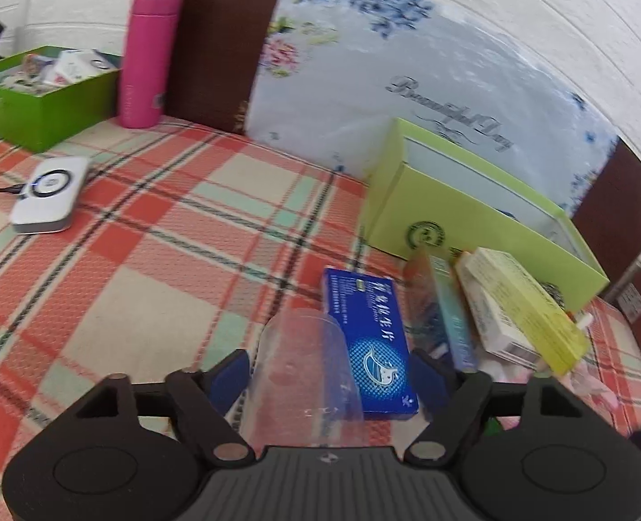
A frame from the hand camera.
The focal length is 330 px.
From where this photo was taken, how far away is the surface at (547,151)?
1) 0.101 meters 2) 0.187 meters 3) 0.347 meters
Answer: 3)
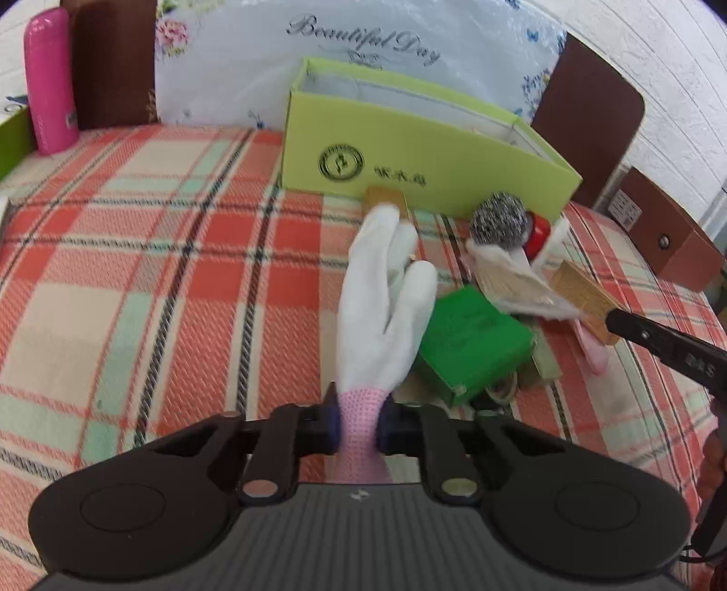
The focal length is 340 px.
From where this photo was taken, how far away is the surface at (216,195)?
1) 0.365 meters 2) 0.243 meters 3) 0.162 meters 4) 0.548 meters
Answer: 2)
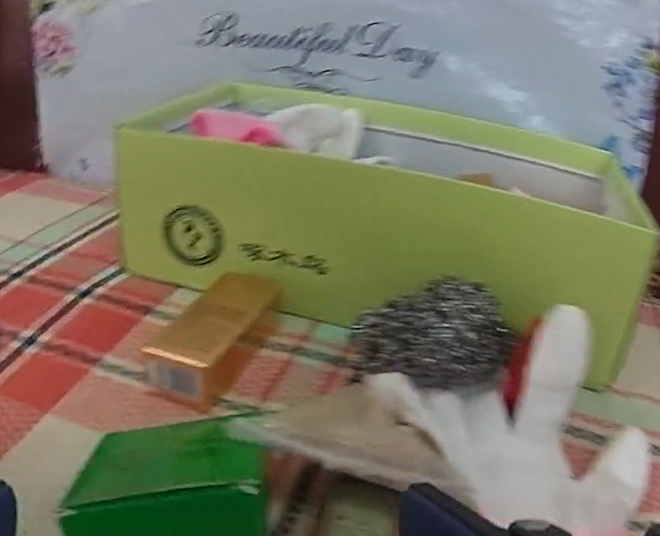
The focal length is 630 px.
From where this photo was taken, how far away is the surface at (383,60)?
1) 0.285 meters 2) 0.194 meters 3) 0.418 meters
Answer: 3)
